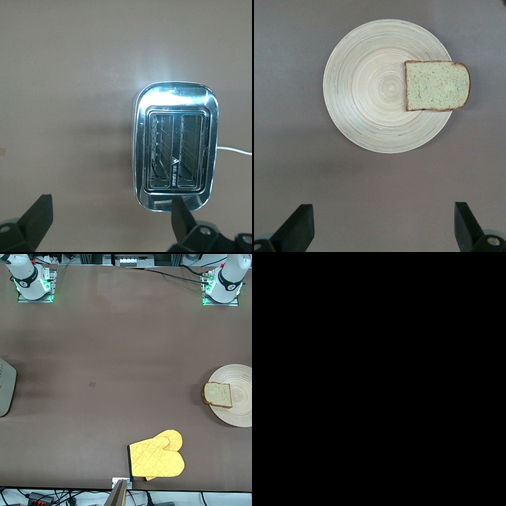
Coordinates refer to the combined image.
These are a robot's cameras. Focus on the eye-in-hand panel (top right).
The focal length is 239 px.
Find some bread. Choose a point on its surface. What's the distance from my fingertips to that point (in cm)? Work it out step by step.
Where the fingertips would meet: at (385, 207), depth ≈ 16.4 cm
Bread: at (436, 85), depth ≈ 52.3 cm
Ahead = object depth - fingertip depth = 52.3 - 16.4 = 35.9 cm
Right of the fingertips ≈ 9.0 cm
Down from the fingertips ≈ -13.3 cm
Distance = √(ahead² + right² + down²) = √(35.9² + 9.0² + (-13.3)²) = 39.3 cm
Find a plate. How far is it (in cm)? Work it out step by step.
Location: (367, 90)
Edges: (385, 20), (388, 153)
Apparent size = √((388 - 385)² + (153 - 20)²) = 133 px
Physical size ≈ 30.0 cm
Distance from the camera = focal length × physical size / apparent size = 239 × 30.0 / 133 = 53.9 cm
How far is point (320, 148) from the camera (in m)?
0.597
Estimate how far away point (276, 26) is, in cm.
55.5
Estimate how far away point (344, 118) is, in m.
0.557
